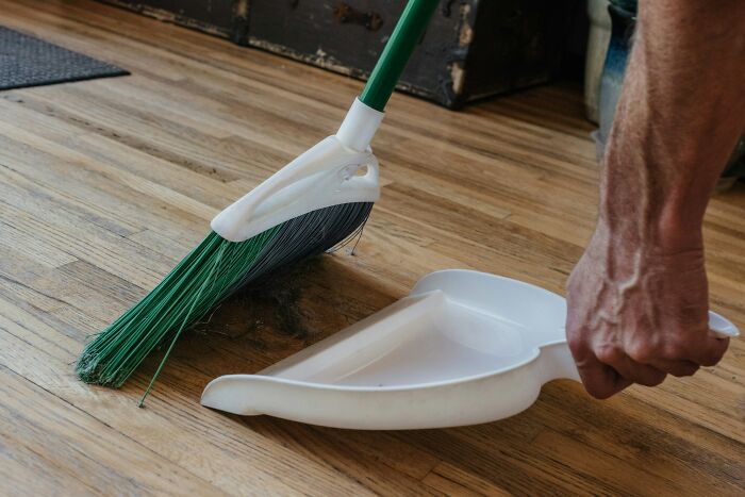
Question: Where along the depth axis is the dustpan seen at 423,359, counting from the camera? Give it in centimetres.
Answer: 84.6 centimetres.

